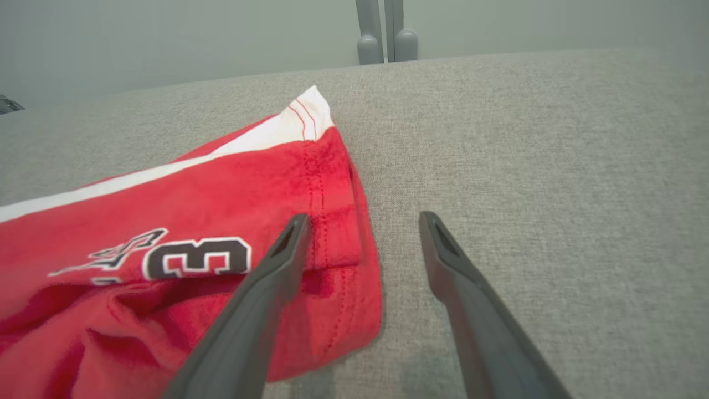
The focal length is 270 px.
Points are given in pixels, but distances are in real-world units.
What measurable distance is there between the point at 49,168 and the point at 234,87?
162mm

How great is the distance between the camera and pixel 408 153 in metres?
0.159

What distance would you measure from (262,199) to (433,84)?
0.155 metres

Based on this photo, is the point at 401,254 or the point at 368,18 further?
the point at 368,18

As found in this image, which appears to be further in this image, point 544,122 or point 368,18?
point 368,18

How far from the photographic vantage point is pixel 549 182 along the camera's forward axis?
0.445 feet

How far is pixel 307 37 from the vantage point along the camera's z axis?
50.2 centimetres

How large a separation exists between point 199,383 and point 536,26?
0.610 metres

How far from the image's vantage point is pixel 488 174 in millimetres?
143

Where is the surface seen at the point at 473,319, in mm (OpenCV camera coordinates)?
(29, 29, 66)

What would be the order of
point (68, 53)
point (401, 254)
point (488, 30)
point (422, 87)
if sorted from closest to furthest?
point (401, 254) < point (422, 87) < point (488, 30) < point (68, 53)

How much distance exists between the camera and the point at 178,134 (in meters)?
0.206

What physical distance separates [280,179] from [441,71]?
16.3cm

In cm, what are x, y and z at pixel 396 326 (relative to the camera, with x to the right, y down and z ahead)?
(1.7, 5.1, 10.9)

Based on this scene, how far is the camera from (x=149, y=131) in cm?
21.7

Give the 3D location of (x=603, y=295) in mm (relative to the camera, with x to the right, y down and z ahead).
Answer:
(99, 38, 105)

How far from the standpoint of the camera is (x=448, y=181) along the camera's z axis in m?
0.144

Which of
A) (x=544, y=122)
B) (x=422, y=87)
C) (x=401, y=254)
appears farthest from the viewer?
(x=422, y=87)

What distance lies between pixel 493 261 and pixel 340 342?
7.2cm

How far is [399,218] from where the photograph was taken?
135 mm

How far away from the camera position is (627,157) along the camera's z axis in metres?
0.138

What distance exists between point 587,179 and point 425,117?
0.093 m

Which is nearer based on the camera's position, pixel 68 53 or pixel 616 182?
pixel 616 182
